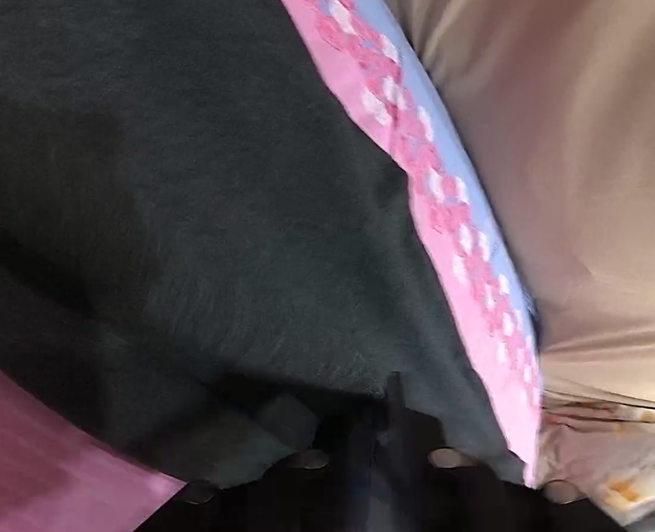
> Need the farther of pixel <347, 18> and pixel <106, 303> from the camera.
pixel <347, 18>
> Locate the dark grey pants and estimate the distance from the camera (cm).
<155, 204>, 10.5 cm
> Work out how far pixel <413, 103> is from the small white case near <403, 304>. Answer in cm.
This photo doesn't show any small white case.
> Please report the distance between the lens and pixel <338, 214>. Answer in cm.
~17.3 cm
